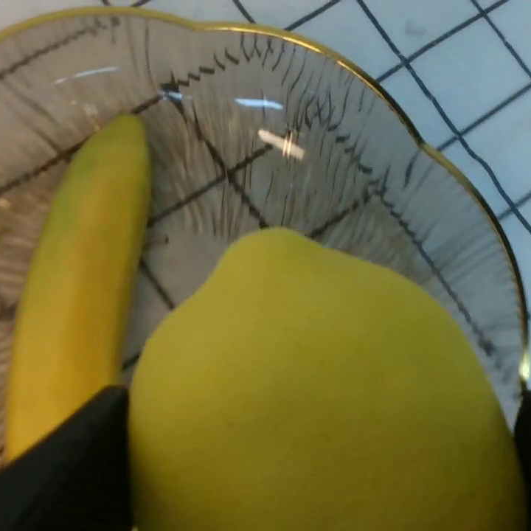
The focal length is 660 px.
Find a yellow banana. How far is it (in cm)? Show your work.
Location: (79, 273)
Endpoints: (26, 281), (129, 299)
Span in pixels = √((129 - 26)² + (299 - 281)²) = 105 px
Real span ≈ 3.1 cm
Depth = focal length · real span / span in pixels = 660 · 3.1 / 105 = 19.5 cm
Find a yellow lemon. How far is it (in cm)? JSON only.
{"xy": [318, 383], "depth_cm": 9.3}
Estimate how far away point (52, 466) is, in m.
0.088
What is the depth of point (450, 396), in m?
0.097
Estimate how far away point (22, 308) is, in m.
0.205
